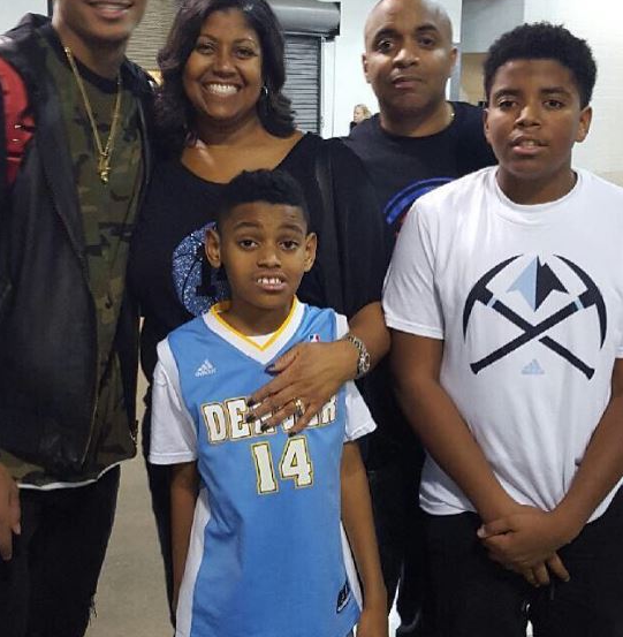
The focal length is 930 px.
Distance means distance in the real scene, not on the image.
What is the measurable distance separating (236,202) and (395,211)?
1.51ft

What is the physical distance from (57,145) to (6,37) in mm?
214

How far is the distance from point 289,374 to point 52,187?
0.48 m

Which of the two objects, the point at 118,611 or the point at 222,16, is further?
the point at 118,611

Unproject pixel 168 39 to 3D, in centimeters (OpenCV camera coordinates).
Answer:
(-26, -50, 169)

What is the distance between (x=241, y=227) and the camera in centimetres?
150

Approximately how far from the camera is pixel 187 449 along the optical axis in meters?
1.51

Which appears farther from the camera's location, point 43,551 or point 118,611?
point 118,611

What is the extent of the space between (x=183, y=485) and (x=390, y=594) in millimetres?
656

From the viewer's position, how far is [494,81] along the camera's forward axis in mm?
1598

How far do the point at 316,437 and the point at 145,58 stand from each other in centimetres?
979

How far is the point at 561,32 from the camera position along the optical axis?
1575 millimetres

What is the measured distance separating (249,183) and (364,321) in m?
0.33

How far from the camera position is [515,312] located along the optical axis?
5.00 ft

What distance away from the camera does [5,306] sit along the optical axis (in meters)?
1.49

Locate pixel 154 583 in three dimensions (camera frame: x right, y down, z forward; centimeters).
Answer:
(-52, 88, 310)

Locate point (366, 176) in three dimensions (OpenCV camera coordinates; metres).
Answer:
(0.10, -0.26, 1.72)

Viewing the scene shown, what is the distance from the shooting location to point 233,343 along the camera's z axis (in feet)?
4.92

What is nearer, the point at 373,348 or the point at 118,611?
the point at 373,348

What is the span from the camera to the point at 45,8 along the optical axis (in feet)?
31.3

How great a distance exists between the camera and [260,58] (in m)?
1.67
